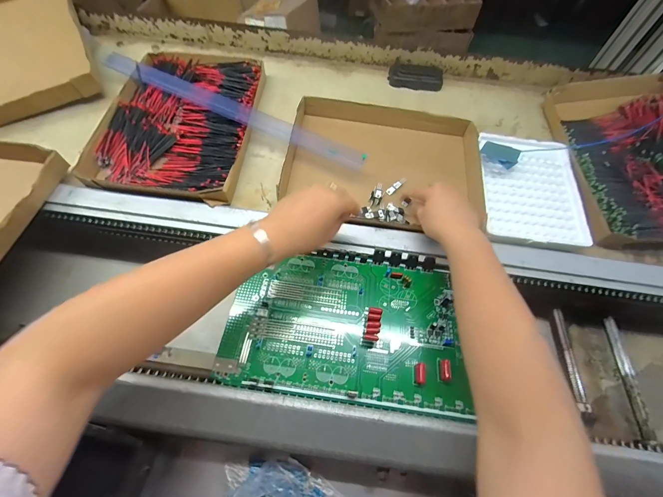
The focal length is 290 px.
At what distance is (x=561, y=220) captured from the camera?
1.500 feet

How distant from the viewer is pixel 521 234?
45.1cm

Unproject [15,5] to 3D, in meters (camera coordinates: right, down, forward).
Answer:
(-0.615, -0.473, 0.571)

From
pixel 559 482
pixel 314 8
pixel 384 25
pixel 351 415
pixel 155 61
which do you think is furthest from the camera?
pixel 384 25

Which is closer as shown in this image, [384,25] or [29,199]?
[29,199]

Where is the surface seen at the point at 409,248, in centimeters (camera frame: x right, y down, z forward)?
(11.1, 0.0, 41.8)

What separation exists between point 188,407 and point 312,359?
139 mm

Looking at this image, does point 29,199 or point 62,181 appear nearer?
point 29,199

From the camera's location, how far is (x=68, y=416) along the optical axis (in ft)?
0.663

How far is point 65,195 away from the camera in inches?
17.37

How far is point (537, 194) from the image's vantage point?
0.480m

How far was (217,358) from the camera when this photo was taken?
1.131 ft

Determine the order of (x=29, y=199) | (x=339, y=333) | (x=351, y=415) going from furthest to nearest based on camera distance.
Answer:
(x=29, y=199) → (x=339, y=333) → (x=351, y=415)

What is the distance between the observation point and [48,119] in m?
0.540

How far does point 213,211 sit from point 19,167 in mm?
298

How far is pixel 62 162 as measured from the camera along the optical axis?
1.484 ft

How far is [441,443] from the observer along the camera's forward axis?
292mm

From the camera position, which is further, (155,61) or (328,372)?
(155,61)

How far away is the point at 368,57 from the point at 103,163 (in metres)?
0.531

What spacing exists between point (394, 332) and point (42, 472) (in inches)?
12.64

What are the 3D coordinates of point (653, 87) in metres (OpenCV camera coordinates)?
(0.590, -0.295, 0.537)

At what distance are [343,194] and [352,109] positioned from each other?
0.258 meters

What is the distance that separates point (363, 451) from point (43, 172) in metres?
0.557
